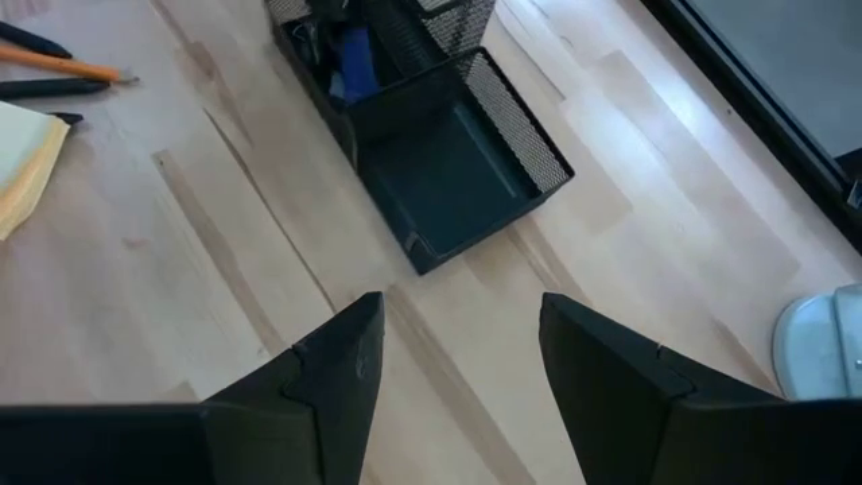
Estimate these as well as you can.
Which direction and how far sideways to align the fingertips with the orange pencil in centimeters? Just the number. Positive means right. -24.6
Is the organizer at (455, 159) less than 9.2 cm from the gripper's fingertips? No
Along the line the hand is pointing, how far ahead of the fingertips does the orange pencil lie in centimeters? Just the number. 20.5
